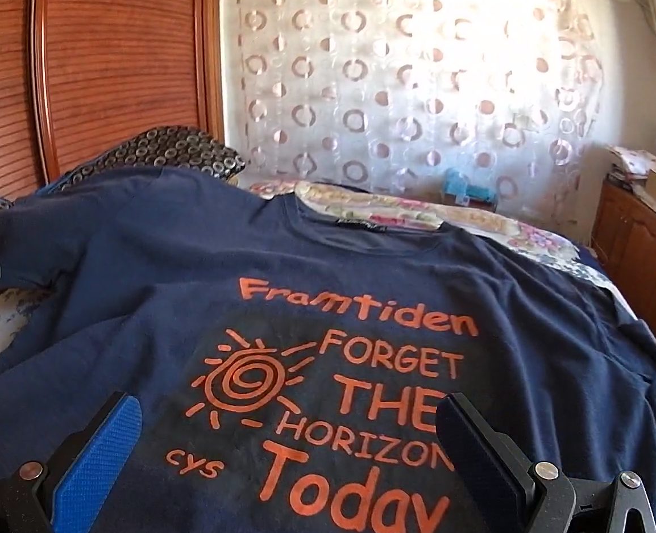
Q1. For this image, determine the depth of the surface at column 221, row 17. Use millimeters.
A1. 1863 mm

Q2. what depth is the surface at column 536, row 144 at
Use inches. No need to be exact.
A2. 65 in

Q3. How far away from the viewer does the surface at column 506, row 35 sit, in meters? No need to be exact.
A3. 1.47 m

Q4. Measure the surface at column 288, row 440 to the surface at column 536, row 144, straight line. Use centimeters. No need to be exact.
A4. 207 cm

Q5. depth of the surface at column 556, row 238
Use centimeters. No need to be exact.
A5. 123 cm

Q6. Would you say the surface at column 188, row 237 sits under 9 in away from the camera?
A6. No

